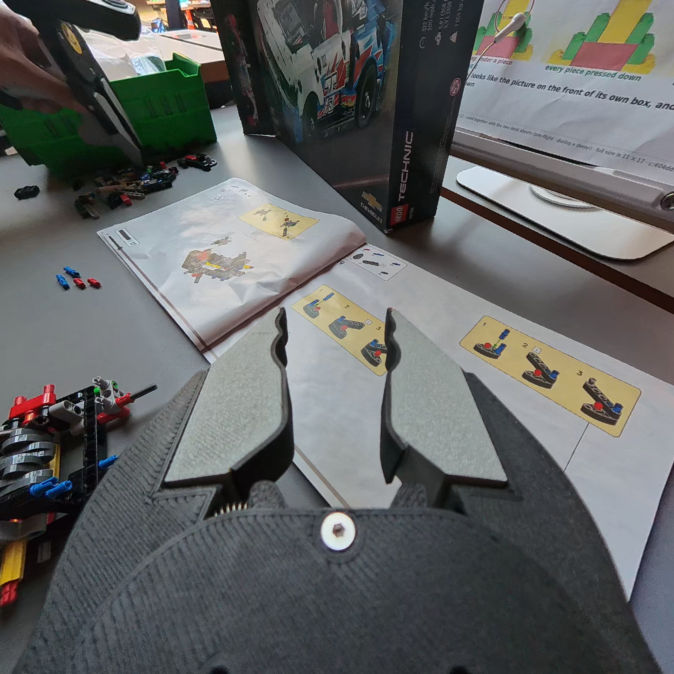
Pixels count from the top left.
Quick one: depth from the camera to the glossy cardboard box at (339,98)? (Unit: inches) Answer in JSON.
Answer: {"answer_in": 12}
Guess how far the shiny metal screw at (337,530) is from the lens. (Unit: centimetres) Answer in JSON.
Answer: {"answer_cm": 5}
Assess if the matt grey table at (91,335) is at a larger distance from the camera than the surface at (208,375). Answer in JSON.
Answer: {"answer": true}
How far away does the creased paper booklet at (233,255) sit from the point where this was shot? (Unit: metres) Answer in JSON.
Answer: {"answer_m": 0.29}
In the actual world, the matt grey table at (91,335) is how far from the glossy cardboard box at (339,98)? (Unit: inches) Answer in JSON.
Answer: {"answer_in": 13}
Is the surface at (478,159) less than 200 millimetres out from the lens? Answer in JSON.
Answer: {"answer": false}
